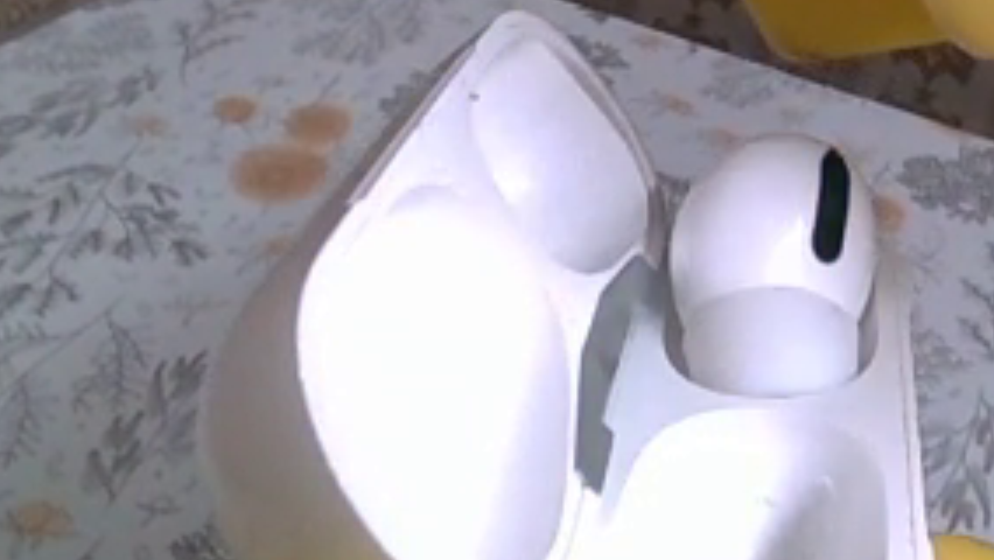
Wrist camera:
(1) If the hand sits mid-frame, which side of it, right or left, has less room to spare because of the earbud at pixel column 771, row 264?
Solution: right
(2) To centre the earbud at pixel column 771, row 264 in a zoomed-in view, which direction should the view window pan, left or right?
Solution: right
